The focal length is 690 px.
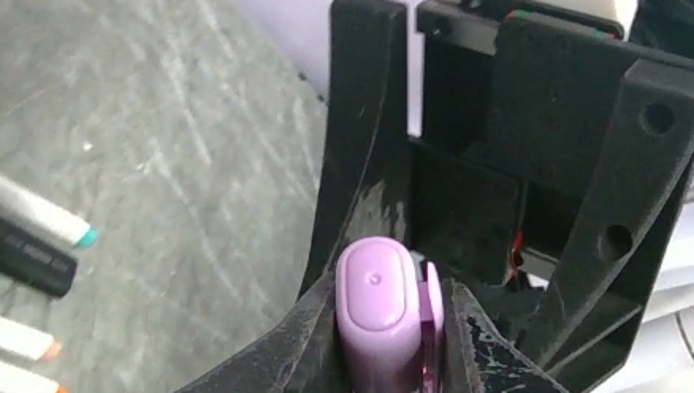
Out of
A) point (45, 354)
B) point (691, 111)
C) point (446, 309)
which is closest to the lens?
point (446, 309)

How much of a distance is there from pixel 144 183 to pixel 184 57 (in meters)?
0.130

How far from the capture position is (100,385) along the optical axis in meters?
0.352

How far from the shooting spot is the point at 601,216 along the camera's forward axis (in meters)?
0.170

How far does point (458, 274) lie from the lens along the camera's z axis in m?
0.235

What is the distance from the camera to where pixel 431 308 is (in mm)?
123

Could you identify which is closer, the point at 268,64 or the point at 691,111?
the point at 691,111

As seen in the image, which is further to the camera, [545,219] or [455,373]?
[545,219]

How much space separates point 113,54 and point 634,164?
388 mm

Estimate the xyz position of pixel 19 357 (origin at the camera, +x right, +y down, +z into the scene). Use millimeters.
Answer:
(-147, 73, 326)

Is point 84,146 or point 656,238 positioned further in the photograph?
point 84,146

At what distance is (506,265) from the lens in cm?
22.3

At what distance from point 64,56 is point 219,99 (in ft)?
0.431

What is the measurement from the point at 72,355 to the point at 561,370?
248 millimetres

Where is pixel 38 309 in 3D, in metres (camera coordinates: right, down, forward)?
(-0.146, 0.055, 0.345)

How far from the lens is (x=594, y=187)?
170 millimetres

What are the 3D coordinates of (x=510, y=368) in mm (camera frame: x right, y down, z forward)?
(23, 24, 92)

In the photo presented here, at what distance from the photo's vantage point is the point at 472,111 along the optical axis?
0.686 feet

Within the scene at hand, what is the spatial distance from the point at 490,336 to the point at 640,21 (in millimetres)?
175

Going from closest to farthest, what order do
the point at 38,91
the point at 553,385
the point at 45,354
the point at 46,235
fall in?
the point at 553,385 → the point at 45,354 → the point at 46,235 → the point at 38,91

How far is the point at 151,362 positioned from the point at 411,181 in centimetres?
22.1

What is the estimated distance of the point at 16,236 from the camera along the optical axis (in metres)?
0.338

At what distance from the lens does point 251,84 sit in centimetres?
58.9
